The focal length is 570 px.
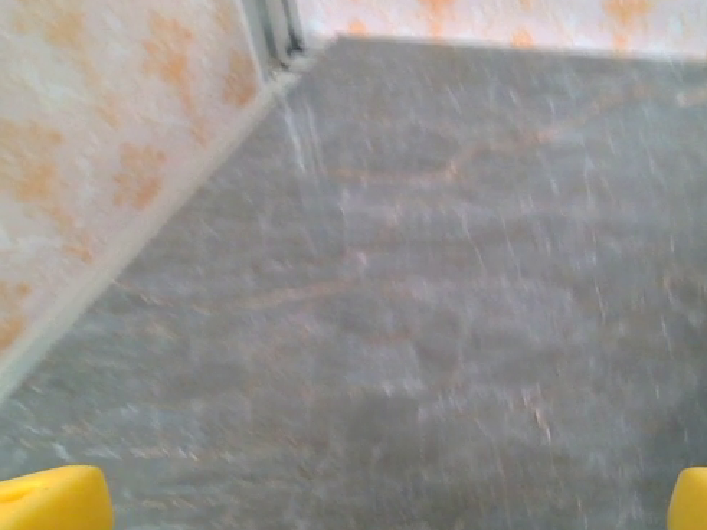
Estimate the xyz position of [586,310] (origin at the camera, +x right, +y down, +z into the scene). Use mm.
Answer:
(103, 20, 244)

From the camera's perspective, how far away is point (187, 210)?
33.8cm

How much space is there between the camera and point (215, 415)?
0.236 metres

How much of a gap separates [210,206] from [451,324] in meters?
0.165

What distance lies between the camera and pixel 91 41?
36.6 cm

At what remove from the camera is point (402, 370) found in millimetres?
237

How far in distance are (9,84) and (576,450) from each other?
342mm

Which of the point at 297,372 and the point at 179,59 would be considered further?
the point at 179,59

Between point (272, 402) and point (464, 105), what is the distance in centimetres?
24.0

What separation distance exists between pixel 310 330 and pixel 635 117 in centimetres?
24.2

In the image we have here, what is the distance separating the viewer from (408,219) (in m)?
0.304

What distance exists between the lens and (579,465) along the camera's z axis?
19.7 cm

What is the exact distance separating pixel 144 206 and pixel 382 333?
25.5 cm

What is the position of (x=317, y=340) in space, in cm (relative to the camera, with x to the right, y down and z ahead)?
(-1.6, 3.4, 25.6)

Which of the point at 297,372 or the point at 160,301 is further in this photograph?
the point at 160,301

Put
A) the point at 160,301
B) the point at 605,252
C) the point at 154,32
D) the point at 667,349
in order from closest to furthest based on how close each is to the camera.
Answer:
the point at 667,349 → the point at 605,252 → the point at 160,301 → the point at 154,32

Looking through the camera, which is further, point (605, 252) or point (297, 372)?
point (605, 252)

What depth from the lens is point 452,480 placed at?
7.89 inches

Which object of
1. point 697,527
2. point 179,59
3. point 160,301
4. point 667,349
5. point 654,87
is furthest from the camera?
point 179,59

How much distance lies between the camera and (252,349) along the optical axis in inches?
10.12

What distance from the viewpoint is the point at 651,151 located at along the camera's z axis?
31.5cm

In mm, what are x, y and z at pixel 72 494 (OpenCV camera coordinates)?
(-42, 34, 85)

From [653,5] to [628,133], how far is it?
0.128 meters
